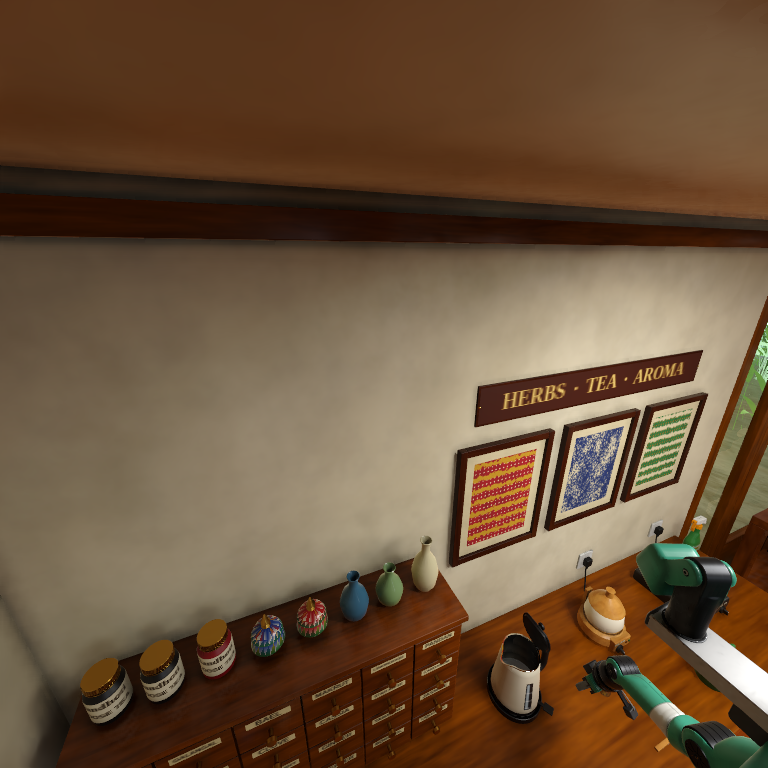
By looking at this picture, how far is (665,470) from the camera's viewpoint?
5.211 ft

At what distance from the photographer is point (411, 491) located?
1.046 m

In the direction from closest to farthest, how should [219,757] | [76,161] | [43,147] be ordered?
[43,147] → [76,161] → [219,757]

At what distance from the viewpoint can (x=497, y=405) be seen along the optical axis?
1057 mm

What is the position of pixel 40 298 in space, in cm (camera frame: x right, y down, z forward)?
(-59.0, -14.7, 58.4)

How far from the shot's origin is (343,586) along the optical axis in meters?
1.044

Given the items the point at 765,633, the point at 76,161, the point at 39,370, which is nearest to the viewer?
the point at 76,161

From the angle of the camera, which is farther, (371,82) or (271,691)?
(271,691)

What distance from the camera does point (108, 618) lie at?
2.654 ft

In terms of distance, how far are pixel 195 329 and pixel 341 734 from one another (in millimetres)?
1056

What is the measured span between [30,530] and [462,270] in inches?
43.56

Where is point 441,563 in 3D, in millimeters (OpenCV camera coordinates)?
(205, 639, 1209)

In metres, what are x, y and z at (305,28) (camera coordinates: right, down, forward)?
(-0.050, -0.228, 0.218)

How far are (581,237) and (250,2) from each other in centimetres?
101.2

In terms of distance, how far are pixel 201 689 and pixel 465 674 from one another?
36.80 inches

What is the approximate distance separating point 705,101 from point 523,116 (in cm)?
16.3

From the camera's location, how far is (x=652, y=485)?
1.589 meters

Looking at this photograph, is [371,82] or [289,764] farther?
[289,764]

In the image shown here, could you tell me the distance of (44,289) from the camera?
58.2 cm

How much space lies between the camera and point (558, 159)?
19.85 inches

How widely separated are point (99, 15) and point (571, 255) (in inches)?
42.39

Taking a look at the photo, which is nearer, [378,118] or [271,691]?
[378,118]

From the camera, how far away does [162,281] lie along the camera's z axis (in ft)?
2.103
